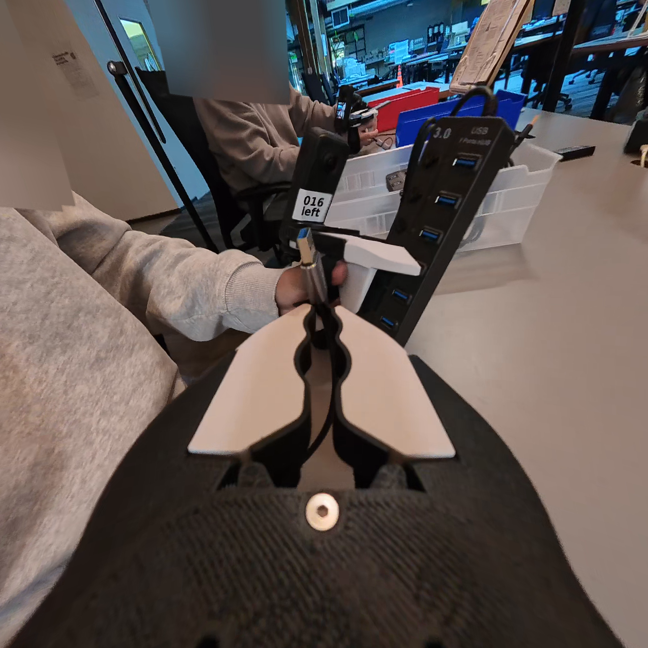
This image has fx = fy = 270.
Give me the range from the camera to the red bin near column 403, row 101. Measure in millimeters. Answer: around 1146 millimeters
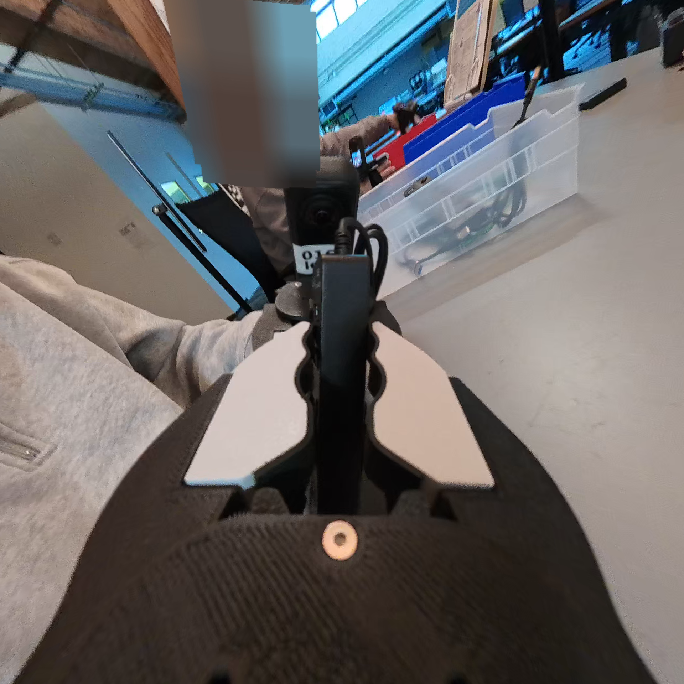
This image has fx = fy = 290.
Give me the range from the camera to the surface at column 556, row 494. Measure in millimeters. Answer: around 63 millimeters
